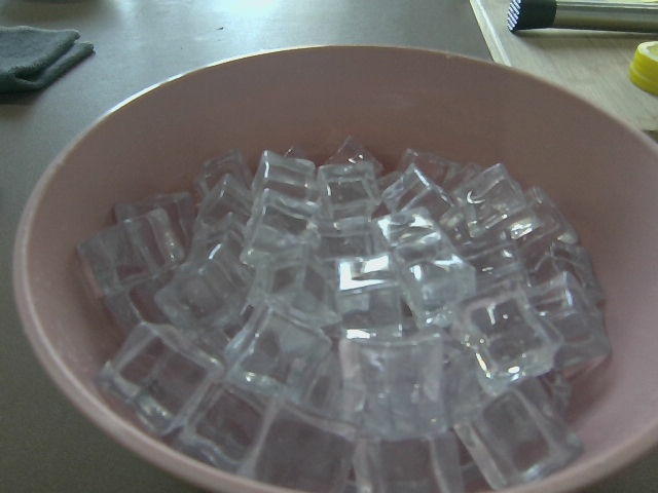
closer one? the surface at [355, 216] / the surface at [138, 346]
the surface at [138, 346]
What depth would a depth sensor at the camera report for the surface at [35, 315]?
12.0 cm
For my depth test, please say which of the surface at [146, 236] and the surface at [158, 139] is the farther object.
the surface at [158, 139]
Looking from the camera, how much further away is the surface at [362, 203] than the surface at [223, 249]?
2.7 cm
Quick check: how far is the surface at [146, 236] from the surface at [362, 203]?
9.0 cm
